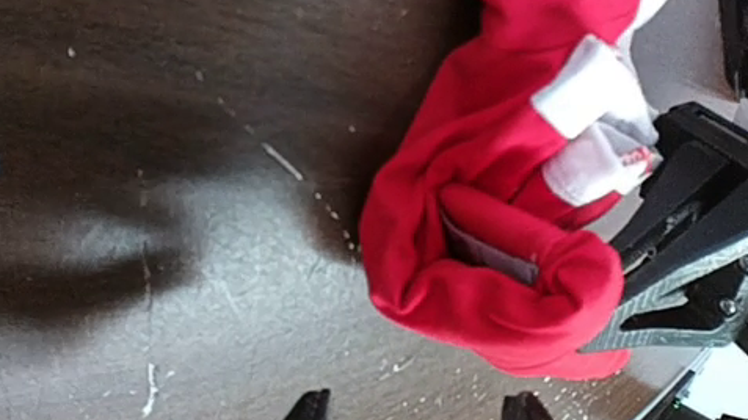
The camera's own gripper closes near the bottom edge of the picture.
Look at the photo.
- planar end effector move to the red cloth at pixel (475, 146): Right by 1.2 cm, then up by 3.5 cm
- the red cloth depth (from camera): 12.2 cm
